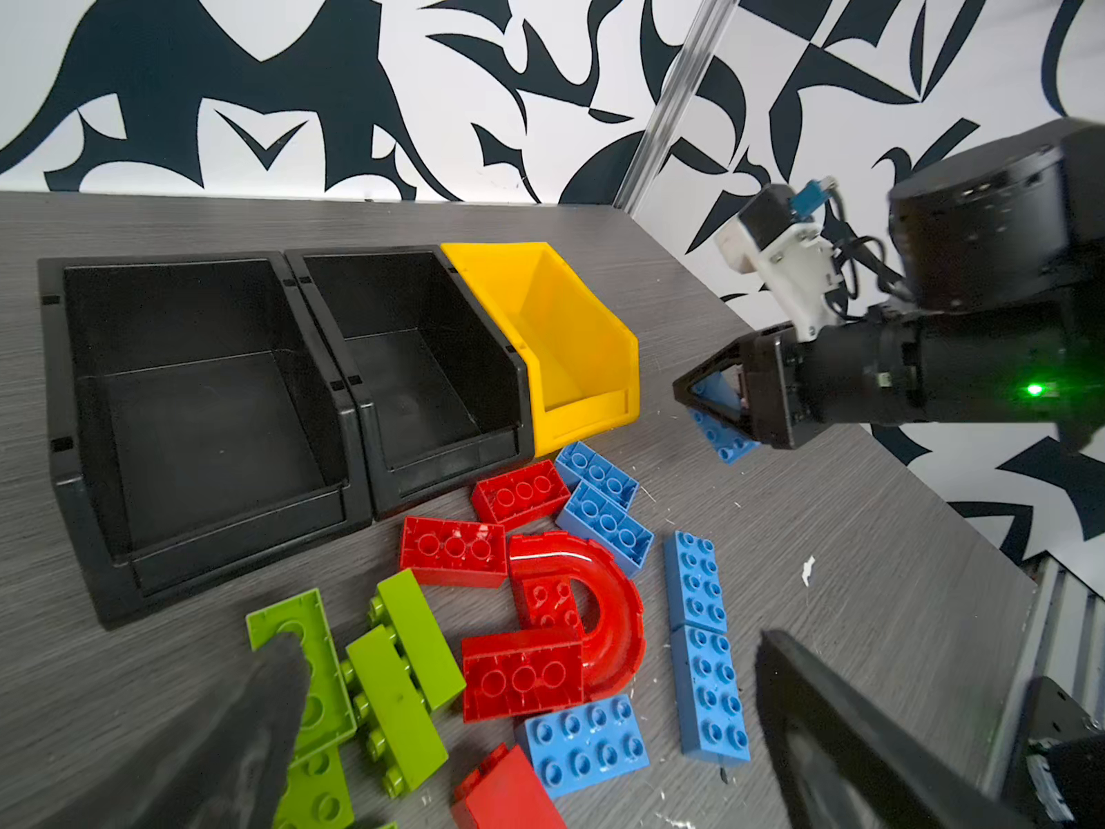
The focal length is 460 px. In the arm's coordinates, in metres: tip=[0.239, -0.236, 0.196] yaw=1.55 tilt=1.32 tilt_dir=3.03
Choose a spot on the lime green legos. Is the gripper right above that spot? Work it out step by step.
Lime green legos: at (398, 682)
Spot straight below the gripper: (391, 825)
Gap right in the picture ~ -0.010 m
Gap up in the picture ~ 0.044 m
Picture right, in the arm's axes = (cos(yaw), sin(yaw)) = (cos(1.55), sin(1.55)) = (0.021, 1.000)
Picture up, in the arm's axes = (-sin(yaw), cos(yaw)) = (-1.000, 0.021)
Move = gap right * picture right + gap up * picture up = -0.010 * (0.021, 1.000) + 0.044 * (-1.000, 0.021) = (-0.044, -0.009) m
Goal = tip + move = (0.239, -0.236) + (-0.044, -0.009) = (0.195, -0.245) m
Distance to move = sqrt((-0.044)**2 + (-0.009)**2) = 0.045 m
Lined up (within 0.02 m)? 0.045 >= 0.02, so no
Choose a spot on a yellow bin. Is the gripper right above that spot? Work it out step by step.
Yellow bin: at (568, 337)
Spot straight below the gripper: (391, 825)
Gap right in the picture ~ 0.096 m
Gap up in the picture ~ 0.327 m
Picture right, in the arm's axes = (cos(yaw), sin(yaw)) = (cos(1.55), sin(1.55)) = (0.021, 1.000)
Picture up, in the arm's axes = (-sin(yaw), cos(yaw)) = (-1.000, 0.021)
Move = gap right * picture right + gap up * picture up = 0.096 * (0.021, 1.000) + 0.327 * (-1.000, 0.021) = (-0.325, 0.103) m
Goal = tip + move = (0.239, -0.236) + (-0.325, 0.103) = (-0.086, -0.133) m
Distance to move = sqrt((-0.325)**2 + 0.103**2) = 0.341 m
Lined up (within 0.02 m)? 0.341 >= 0.02, so no
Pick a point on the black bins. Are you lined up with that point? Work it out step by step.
Black bins: at (56, 387)
Spot straight below the gripper: (391, 825)
Gap right in the picture ~ -0.187 m
Gap up in the picture ~ 0.125 m
Picture right, in the arm's axes = (cos(yaw), sin(yaw)) = (cos(1.55), sin(1.55)) = (0.021, 1.000)
Picture up, in the arm's axes = (-sin(yaw), cos(yaw)) = (-1.000, 0.021)
Move = gap right * picture right + gap up * picture up = -0.187 * (0.021, 1.000) + 0.125 * (-1.000, 0.021) = (-0.129, -0.184) m
Goal = tip + move = (0.239, -0.236) + (-0.129, -0.184) = (0.110, -0.420) m
Distance to move = sqrt((-0.129)**2 + (-0.184)**2) = 0.225 m
Lined up (within 0.02 m)? 0.225 >= 0.02, so no
